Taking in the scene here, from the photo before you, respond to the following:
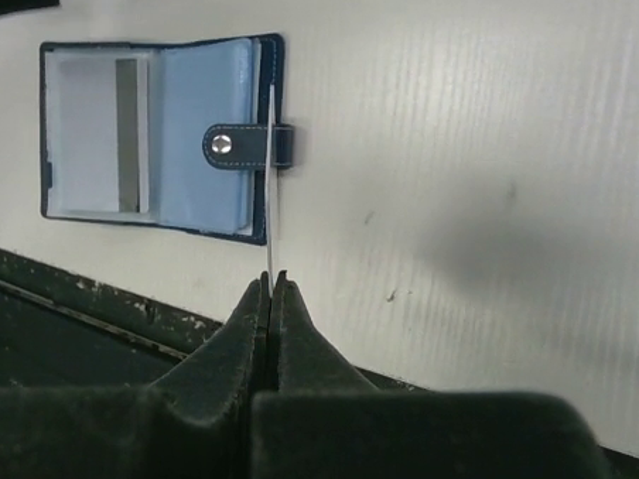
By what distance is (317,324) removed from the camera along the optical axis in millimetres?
269

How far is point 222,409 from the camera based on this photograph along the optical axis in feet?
0.227

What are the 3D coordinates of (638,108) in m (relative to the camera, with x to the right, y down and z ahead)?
(0.110, -0.045, 0.193)

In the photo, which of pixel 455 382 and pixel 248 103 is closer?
pixel 455 382

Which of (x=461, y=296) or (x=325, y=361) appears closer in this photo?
(x=325, y=361)

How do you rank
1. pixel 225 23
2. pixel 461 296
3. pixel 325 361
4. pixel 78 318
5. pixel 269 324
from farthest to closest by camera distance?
pixel 78 318
pixel 225 23
pixel 461 296
pixel 269 324
pixel 325 361

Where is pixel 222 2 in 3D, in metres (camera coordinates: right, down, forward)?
(-0.051, -0.124, 0.284)

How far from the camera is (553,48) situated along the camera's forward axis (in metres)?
0.205

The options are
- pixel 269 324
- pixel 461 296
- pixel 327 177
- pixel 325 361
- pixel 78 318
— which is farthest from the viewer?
pixel 78 318

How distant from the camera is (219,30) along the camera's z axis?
0.941ft

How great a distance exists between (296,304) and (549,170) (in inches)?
5.14

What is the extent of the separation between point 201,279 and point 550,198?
18.3 centimetres

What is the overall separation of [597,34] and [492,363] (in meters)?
0.130

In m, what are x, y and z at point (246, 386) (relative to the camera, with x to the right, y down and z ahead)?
(-0.011, 0.021, 0.081)

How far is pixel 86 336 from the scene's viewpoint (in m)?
0.366

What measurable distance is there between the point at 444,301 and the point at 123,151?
193mm

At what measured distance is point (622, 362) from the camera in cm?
20.2

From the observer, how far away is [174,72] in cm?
28.9

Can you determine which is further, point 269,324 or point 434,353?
point 434,353

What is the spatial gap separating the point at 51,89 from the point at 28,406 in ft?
1.072

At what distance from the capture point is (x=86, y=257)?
0.358 metres

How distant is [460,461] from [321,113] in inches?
9.35

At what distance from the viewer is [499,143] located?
0.716 ft
